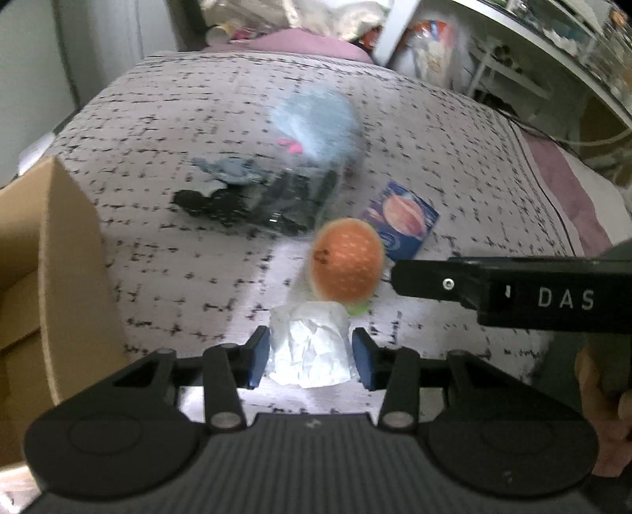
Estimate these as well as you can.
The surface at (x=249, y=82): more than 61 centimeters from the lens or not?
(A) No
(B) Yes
A
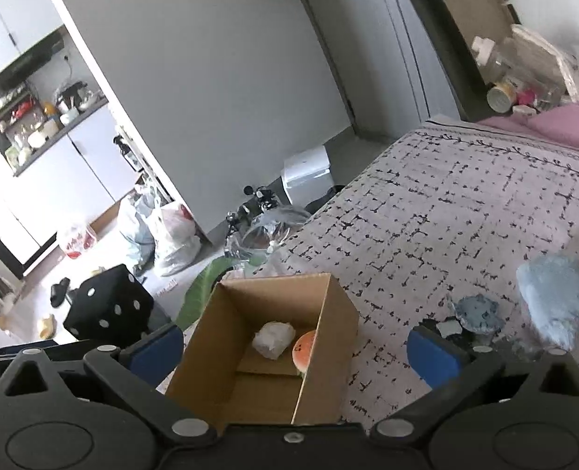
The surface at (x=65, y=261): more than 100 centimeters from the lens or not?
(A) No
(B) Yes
B
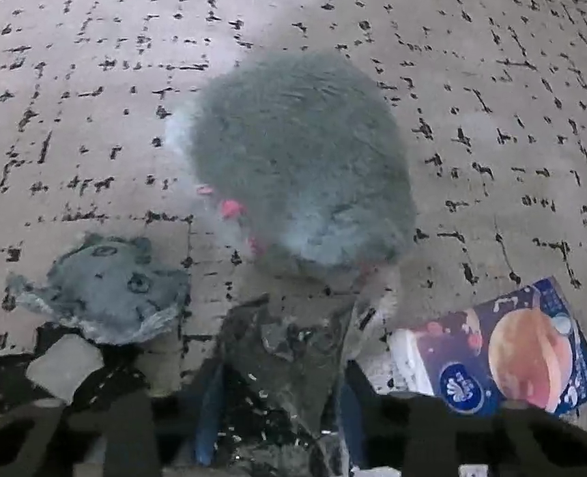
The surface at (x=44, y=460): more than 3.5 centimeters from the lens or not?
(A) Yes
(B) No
A
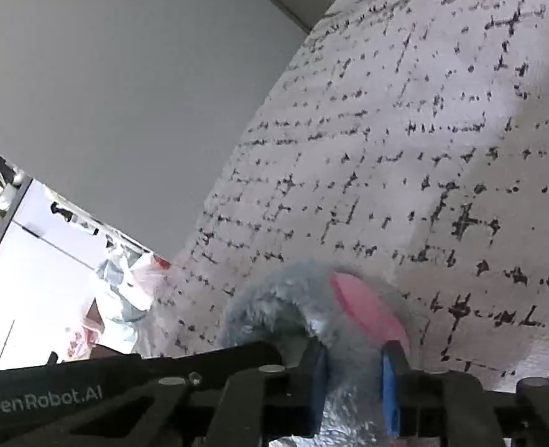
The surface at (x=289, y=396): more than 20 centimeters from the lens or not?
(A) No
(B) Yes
A
